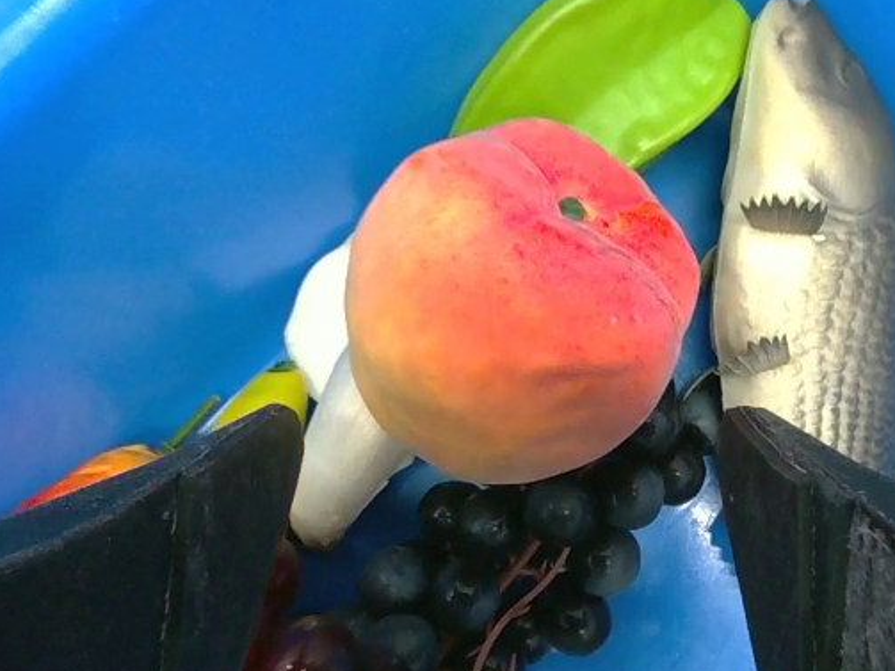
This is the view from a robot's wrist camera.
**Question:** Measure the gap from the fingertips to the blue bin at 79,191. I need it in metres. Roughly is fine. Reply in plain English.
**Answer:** My estimate: 0.09 m.

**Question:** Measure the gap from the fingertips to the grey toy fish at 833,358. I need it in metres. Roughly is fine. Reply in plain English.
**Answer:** My estimate: 0.09 m.

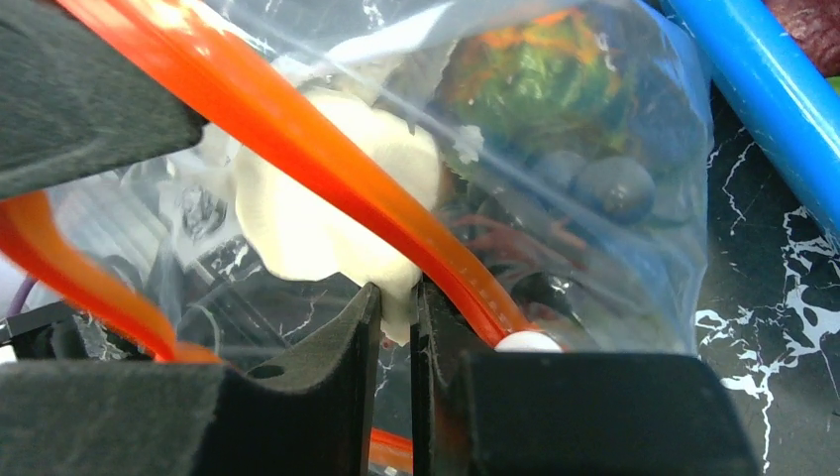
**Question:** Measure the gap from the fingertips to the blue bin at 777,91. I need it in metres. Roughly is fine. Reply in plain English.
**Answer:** My estimate: 0.14 m.

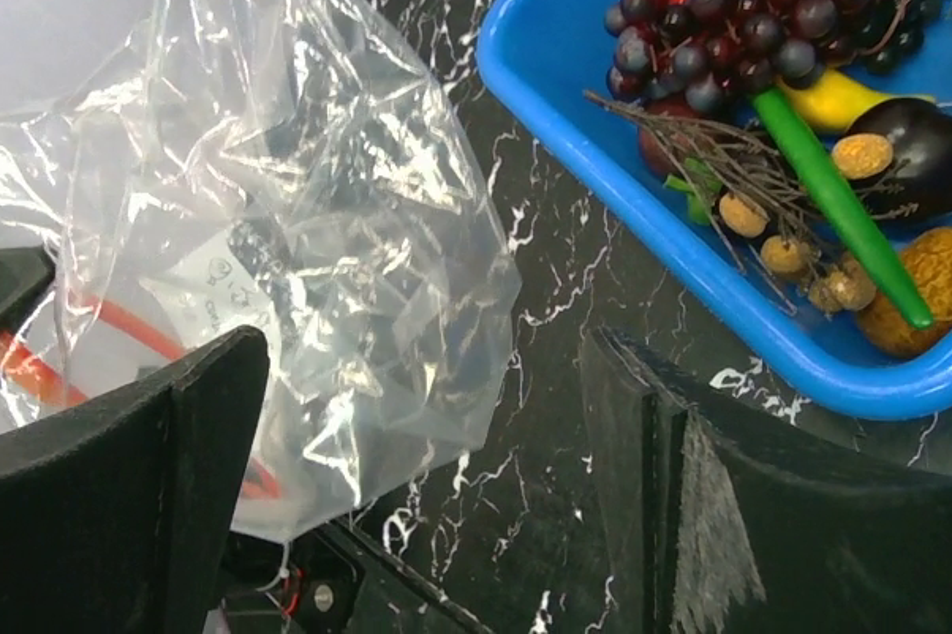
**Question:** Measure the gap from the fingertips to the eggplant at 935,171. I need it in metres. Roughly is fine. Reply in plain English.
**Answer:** My estimate: 0.28 m.

